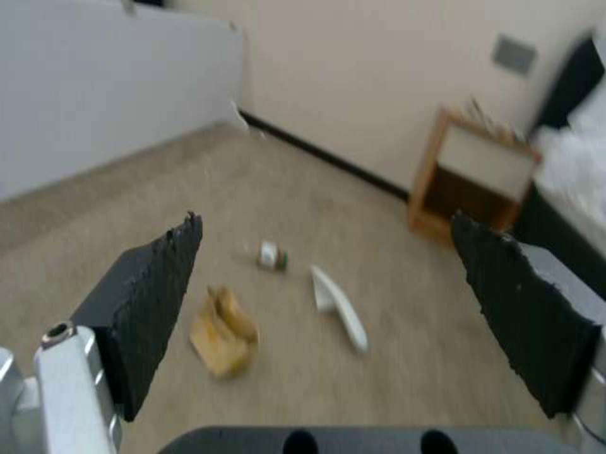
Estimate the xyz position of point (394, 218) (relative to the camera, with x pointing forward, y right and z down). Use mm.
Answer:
(1551, 456, -33)

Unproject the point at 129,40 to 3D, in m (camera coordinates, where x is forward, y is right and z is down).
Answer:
(1.037, -0.596, -0.479)

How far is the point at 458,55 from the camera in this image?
1.49m

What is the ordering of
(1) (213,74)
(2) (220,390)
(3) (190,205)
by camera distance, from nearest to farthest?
(2) (220,390)
(3) (190,205)
(1) (213,74)

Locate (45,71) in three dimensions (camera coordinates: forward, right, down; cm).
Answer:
(81.7, -69.2, -31.3)

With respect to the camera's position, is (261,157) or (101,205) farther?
(261,157)

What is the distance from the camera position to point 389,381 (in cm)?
78.7

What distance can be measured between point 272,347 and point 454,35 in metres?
1.42

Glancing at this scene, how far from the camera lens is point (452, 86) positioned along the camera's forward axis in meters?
1.54

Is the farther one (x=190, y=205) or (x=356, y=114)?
(x=356, y=114)

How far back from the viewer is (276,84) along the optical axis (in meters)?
1.81

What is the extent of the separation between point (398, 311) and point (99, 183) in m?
1.04

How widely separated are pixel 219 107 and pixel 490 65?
1.40 metres

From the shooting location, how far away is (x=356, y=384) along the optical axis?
2.459ft

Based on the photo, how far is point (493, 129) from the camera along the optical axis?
1.32m

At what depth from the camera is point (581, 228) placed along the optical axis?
38.59 inches

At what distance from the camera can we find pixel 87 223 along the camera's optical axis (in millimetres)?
868

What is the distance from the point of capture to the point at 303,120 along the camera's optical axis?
1.83m

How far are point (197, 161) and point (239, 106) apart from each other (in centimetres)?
67.1

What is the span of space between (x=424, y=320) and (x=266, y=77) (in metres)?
1.35

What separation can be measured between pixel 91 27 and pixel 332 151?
1228 millimetres

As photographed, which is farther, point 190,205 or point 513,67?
point 513,67

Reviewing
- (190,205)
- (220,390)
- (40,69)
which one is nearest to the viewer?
(220,390)
